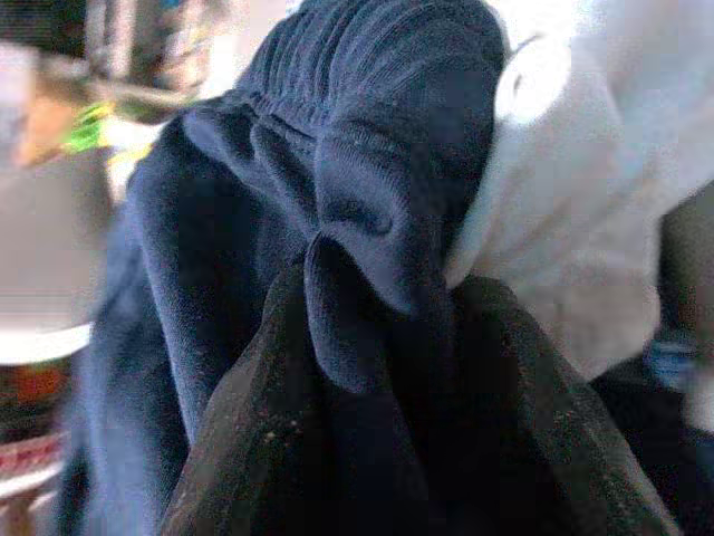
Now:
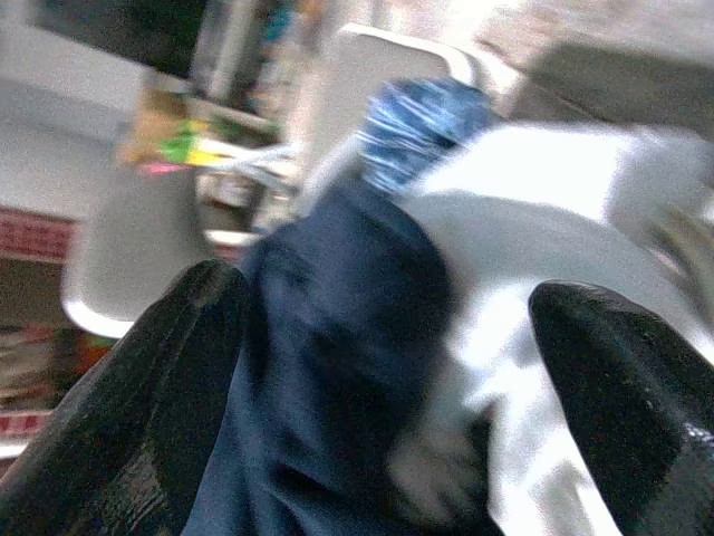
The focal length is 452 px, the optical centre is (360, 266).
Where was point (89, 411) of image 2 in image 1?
on the gripper
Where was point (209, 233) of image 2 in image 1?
hidden
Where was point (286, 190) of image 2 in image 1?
hidden
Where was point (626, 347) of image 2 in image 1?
on the gripper
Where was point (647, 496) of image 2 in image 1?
on the gripper
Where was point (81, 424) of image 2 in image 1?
on the gripper
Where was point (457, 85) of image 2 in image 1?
out of view
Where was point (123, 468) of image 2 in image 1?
on the gripper
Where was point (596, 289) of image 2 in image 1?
on the gripper
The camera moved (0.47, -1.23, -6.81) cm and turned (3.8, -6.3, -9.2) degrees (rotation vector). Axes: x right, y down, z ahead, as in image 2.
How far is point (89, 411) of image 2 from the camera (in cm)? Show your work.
In image 1: it moves with the camera, so can't triangulate
Depth by eye ≈ 5.8 cm
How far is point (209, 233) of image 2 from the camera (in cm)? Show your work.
In image 1: hidden, so can't triangulate
Depth by eye ≈ 71.1 cm
